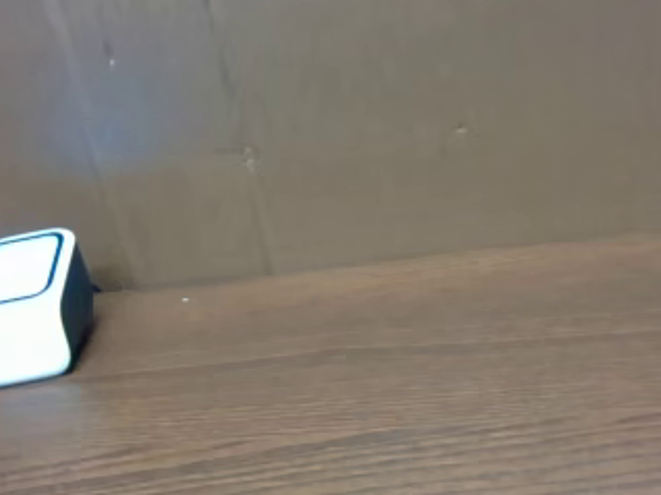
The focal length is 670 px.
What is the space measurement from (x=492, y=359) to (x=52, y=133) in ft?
1.493

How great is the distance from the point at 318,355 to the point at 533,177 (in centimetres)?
25.3

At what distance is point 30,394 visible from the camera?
52.6cm

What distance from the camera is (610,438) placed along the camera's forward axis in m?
0.362

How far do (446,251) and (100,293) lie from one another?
355 mm

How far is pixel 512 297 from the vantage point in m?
0.530

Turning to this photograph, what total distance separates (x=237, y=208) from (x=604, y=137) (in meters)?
0.333

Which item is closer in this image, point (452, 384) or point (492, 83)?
point (452, 384)

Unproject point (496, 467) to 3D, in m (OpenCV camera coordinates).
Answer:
(0.090, 0.119, 0.357)

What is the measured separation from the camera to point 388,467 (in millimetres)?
373

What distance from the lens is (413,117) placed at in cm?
58.8

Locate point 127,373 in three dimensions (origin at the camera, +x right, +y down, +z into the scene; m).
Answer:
(-0.160, 0.100, 0.529)

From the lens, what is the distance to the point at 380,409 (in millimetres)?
425

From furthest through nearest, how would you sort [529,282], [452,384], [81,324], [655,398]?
[81,324] > [529,282] > [452,384] > [655,398]

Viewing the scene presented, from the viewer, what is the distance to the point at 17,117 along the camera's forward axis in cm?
64.1

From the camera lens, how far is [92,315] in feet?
2.023

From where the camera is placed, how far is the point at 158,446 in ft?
1.419

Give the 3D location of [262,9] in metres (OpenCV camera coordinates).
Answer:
(-0.057, -0.198, 0.572)

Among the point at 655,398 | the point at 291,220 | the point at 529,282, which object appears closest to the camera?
the point at 655,398

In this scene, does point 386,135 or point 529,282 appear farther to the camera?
point 386,135

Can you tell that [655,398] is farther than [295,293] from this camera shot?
No

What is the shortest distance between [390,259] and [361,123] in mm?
132

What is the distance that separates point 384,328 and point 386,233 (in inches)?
5.30
